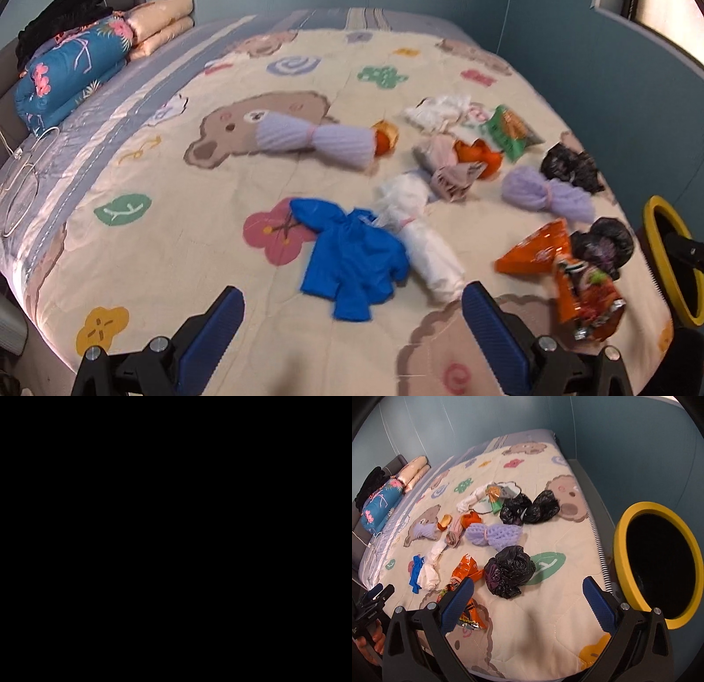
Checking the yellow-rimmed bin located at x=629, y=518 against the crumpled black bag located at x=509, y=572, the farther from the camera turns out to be the yellow-rimmed bin.
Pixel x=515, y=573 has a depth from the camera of 174 mm.
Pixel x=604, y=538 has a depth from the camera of 793 mm.
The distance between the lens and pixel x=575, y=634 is 136 mm.
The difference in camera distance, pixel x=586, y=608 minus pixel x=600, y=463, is -679 mm.
